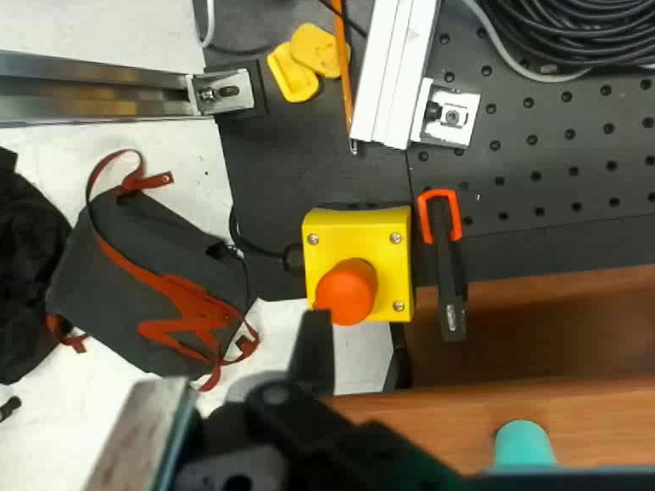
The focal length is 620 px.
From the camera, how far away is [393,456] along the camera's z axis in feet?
0.293

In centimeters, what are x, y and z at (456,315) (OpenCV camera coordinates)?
(9.2, 5.0, 43.9)

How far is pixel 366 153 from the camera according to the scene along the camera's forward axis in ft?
1.518

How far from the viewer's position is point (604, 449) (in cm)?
43.6

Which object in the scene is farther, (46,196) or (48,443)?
(48,443)

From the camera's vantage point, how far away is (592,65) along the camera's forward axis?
0.386m

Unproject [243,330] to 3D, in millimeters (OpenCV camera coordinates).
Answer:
(-179, 185, 1374)

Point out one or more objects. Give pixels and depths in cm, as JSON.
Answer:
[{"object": "cup", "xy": [523, 448], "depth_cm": 40.7}]

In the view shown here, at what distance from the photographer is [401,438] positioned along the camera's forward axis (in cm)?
9.4

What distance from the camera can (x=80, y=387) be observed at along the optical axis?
1.521 metres

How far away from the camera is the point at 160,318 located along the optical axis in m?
1.297

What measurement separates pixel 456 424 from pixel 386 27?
11.23 inches

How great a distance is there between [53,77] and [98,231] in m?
1.012

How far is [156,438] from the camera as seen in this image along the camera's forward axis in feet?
0.339

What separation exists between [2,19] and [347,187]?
1132 millimetres

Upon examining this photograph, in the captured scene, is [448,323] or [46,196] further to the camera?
[46,196]

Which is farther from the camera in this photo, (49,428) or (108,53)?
(49,428)

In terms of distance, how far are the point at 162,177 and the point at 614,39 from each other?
3.517ft
